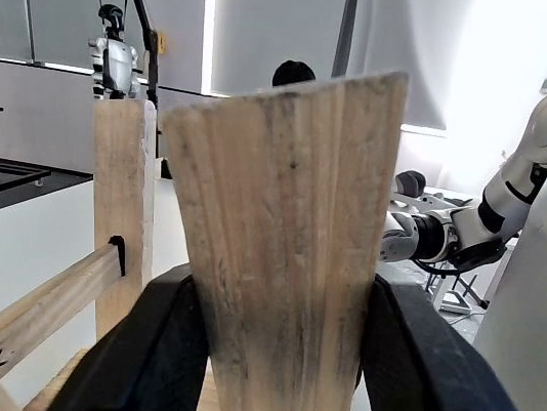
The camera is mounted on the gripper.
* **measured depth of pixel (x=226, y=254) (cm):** 7.2
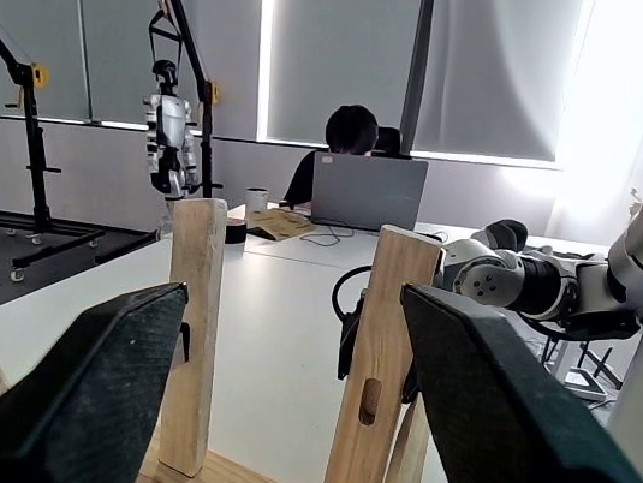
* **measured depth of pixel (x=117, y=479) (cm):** 6.1
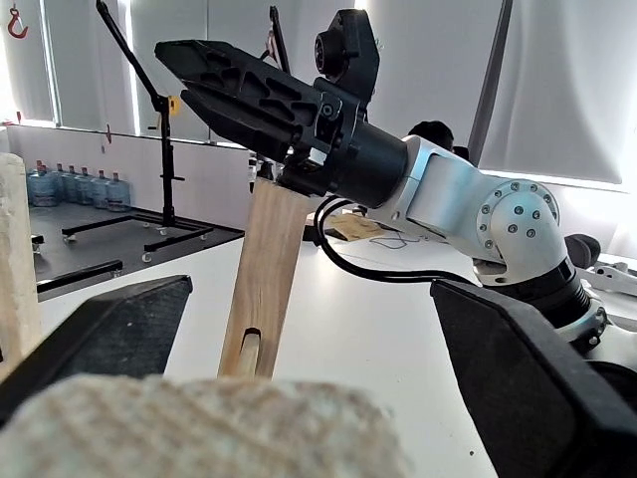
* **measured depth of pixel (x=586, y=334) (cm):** 22.3
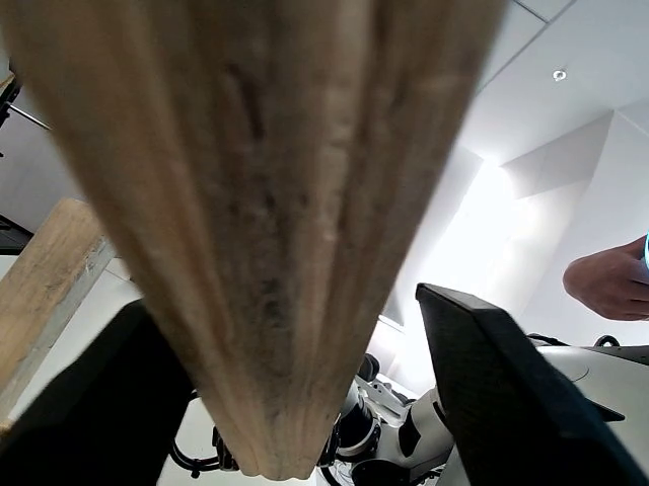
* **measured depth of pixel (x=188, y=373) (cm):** 7.4
